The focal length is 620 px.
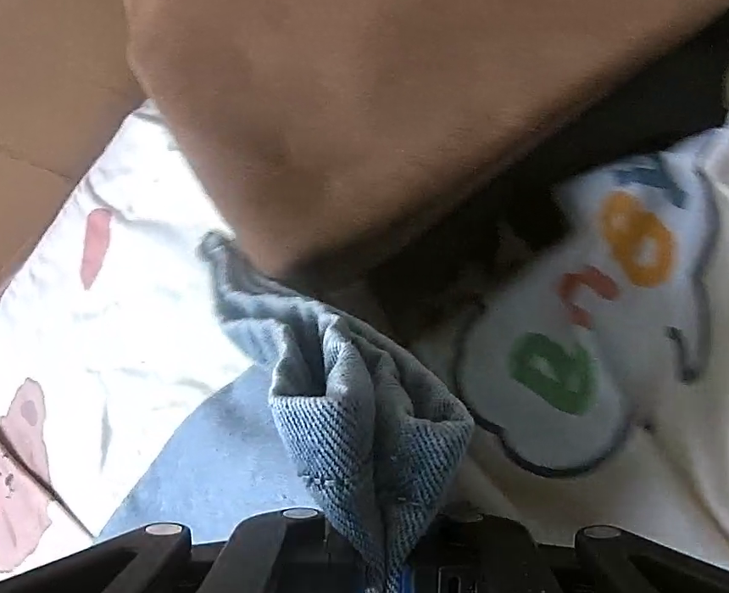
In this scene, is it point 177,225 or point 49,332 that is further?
point 49,332

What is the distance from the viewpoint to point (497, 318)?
0.258 metres

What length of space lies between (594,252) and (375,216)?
0.091 m

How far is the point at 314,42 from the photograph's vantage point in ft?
0.802

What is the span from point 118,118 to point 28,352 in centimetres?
23.2

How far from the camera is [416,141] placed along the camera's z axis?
0.226 m

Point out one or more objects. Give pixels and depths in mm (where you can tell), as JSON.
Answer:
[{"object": "jeans", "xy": [375, 431]}, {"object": "brown cushion", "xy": [434, 15], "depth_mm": 226}]

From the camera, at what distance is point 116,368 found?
42.4 cm

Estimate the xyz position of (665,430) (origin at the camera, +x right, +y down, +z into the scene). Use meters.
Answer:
(0.109, 0.048, 0.206)

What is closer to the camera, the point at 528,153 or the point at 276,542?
the point at 276,542

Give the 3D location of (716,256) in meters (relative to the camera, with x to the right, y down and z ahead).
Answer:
(0.134, -0.017, 0.214)

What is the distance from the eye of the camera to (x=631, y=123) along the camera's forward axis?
0.742ft

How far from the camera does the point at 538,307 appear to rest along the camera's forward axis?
9.85 inches

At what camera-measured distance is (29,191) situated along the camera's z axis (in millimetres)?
572

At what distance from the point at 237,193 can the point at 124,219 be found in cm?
27.3

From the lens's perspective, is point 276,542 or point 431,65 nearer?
point 276,542

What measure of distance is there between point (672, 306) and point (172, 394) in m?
0.286

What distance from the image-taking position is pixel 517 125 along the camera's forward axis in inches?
8.52
